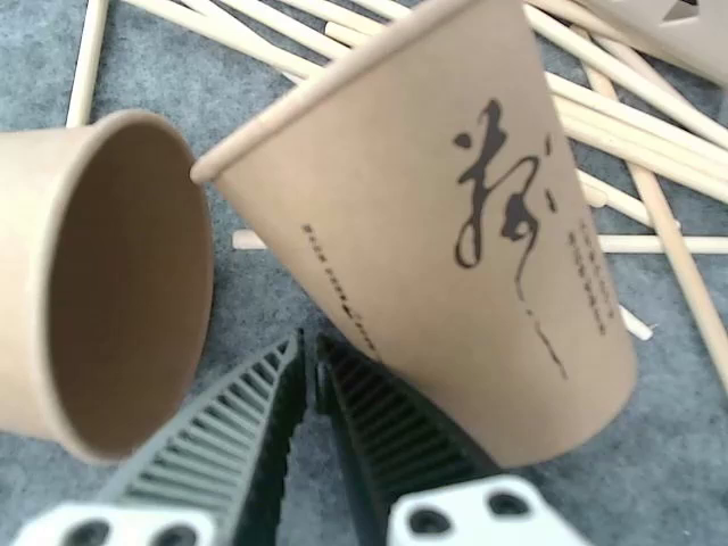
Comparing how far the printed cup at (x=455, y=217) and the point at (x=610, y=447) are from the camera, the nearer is the printed cup at (x=455, y=217).
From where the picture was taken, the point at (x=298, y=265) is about 102 mm away.
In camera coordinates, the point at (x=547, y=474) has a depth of 150 mm.
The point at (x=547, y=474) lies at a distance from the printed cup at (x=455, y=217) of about 96 mm.
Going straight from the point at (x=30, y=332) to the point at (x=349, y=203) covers 56 mm.
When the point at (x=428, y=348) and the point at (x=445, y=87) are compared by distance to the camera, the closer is the point at (x=445, y=87).
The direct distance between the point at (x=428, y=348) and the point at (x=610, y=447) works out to 84 mm.
